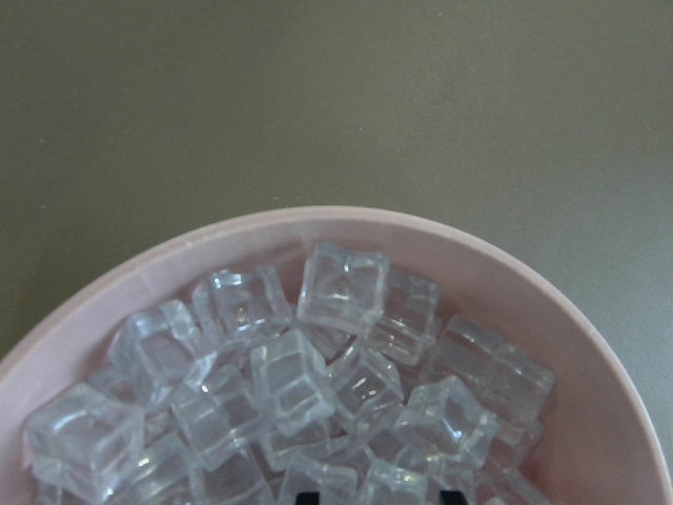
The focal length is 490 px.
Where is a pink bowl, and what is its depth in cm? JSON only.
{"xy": [596, 455], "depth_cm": 16.0}
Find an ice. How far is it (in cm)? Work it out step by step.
Position in the image: (342, 297)
Opposite edges: (303, 280), (384, 297)
Size in the image = sqrt((384 - 303)^2 + (297 - 280)^2) = 83 px
Physical size: about 2.6 cm
Depth = focal length * physical size / size in the image = 490 * 2.6 / 83 = 15.3 cm
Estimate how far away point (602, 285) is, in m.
0.259
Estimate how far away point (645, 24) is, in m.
0.282
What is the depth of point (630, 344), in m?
0.260
